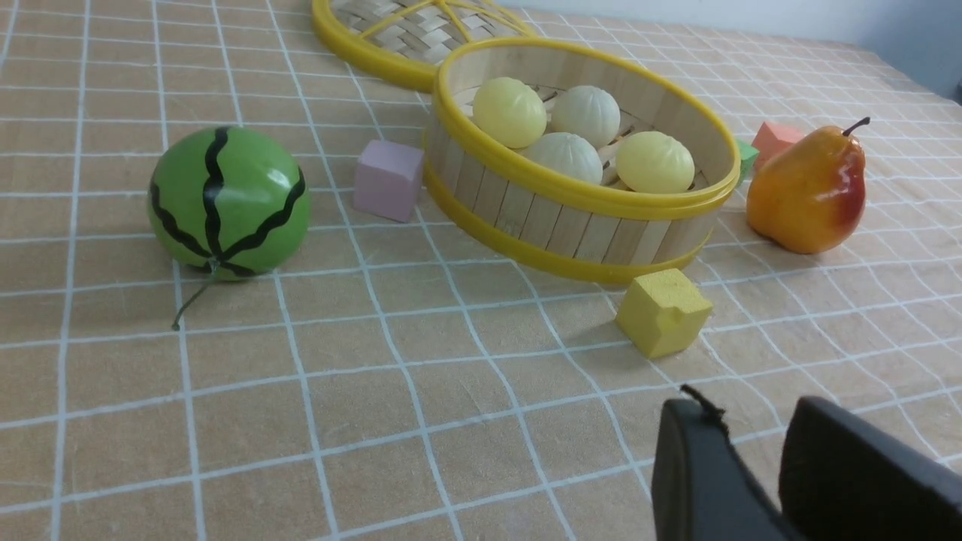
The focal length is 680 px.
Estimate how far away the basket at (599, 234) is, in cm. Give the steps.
Real size ≈ 19.5 cm
Edges: (431, 114), (718, 210)
Apparent size = √((718 − 431)² + (210 − 114)²) = 303 px
Distance = focal length × real size ÷ apparent size = 680 × 19.5 ÷ 303 = 43.8 cm
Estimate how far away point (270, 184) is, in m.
0.325
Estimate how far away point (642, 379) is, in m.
0.378
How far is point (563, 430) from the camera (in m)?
0.337
